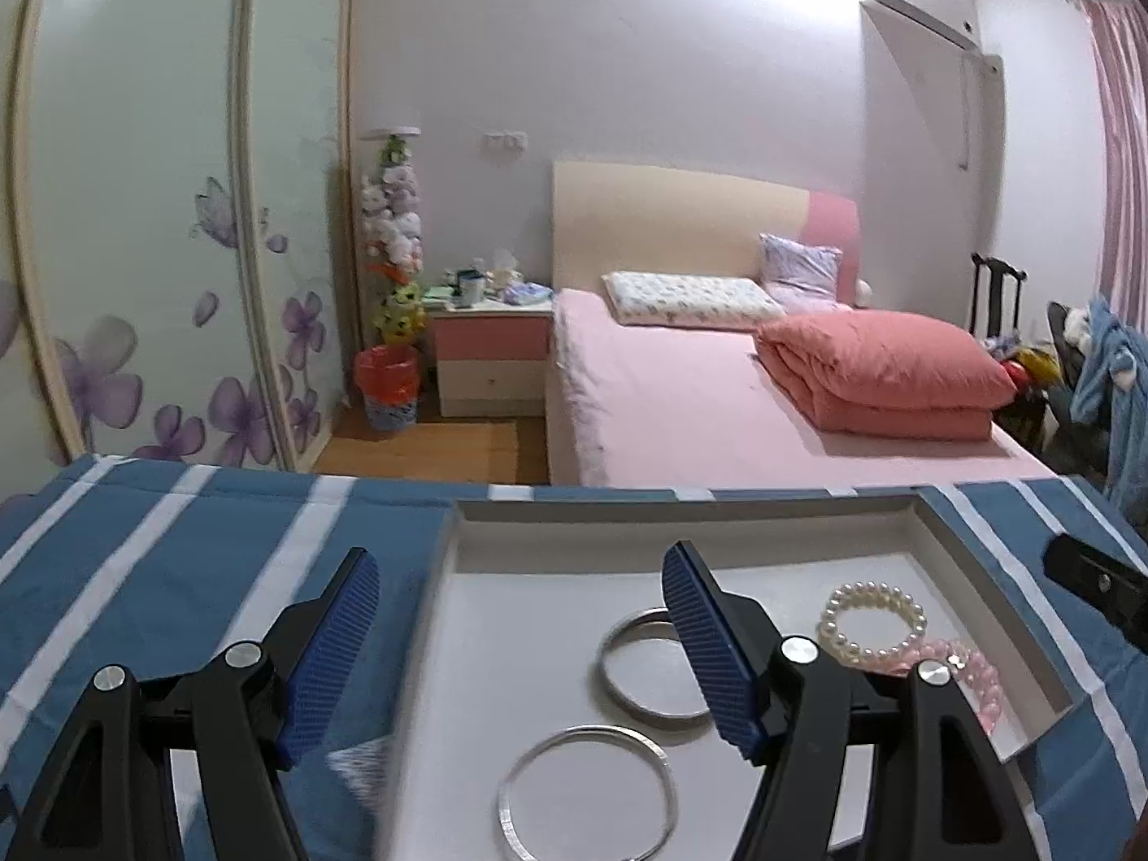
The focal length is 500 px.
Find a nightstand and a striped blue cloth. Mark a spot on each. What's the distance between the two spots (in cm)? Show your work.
Nightstand: pixel (493, 348), depth ≈ 188.3 cm
Striped blue cloth: pixel (141, 564), depth ≈ 25.1 cm
Offset across the image ≈ 40.2 cm
Depth offset = 188.3 − 25.1 = 163.2 cm
Distance = √(offset across the image² + depth offset²) = √(40.2² + 163.2²) = 168.1 cm
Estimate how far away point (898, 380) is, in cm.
92.9
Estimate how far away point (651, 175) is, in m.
1.84
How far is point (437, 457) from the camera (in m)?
1.76
